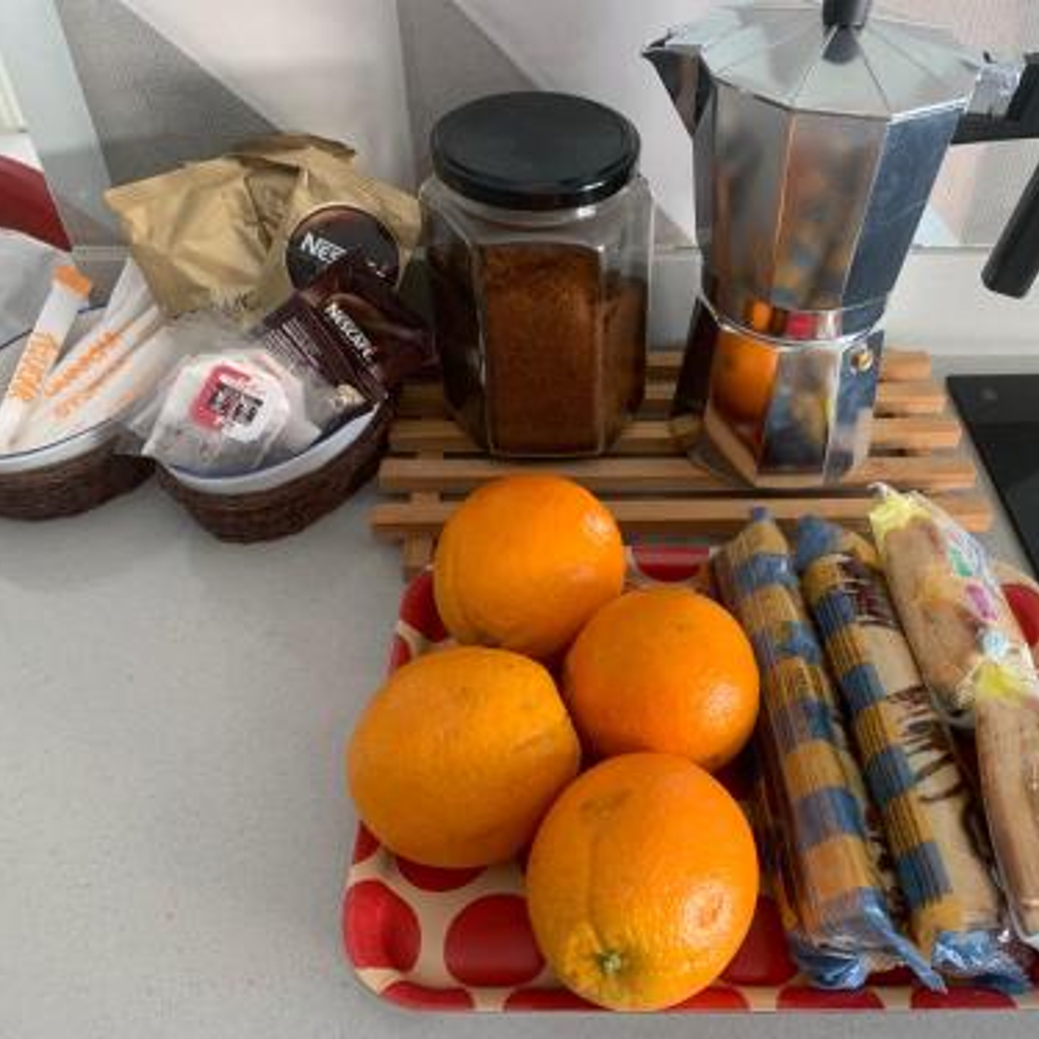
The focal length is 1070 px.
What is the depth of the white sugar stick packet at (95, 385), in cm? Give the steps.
Edge pixels: (22, 450), (169, 326)
Physical size ≈ 11.3 cm
Size in the image = √((169 - 22)² + (450 - 326)²) = 192 px
Distance = focal length × physical size / size in the image = 1070 × 11.3 / 192 = 63.0 cm
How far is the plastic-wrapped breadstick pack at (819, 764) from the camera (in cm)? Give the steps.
Edge pixels: (762, 511), (932, 988)
Physical size ≈ 22.0 cm
Size in the image = √((932 - 762)² + (988 - 511)²) = 506 px
Distance = focal length × physical size / size in the image = 1070 × 22.0 / 506 = 46.5 cm
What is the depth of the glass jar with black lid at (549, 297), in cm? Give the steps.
Edge pixels: (536, 90), (536, 459)
Physical size ≈ 21.1 cm
Size in the image = 459 - 90 = 369 px
Distance = focal length × physical size / size in the image = 1070 × 21.1 / 369 = 61.2 cm
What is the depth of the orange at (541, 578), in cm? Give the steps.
Edge pixels: (432, 568), (627, 568)
Physical size ≈ 9.4 cm
Size in the image = 627 - 432 = 195 px
Distance = focal length × physical size / size in the image = 1070 × 9.4 / 195 = 51.6 cm
